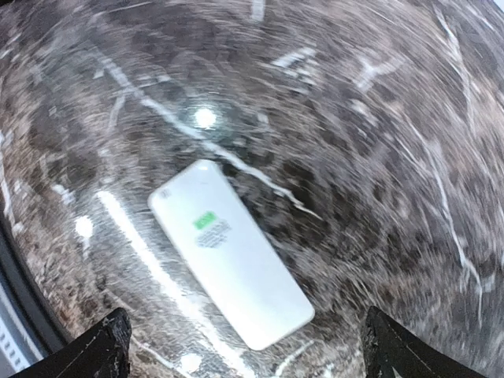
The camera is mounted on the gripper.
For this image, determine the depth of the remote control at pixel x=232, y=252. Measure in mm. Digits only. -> 178
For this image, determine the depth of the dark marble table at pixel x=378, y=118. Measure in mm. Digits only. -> 203
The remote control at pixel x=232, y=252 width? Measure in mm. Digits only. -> 55
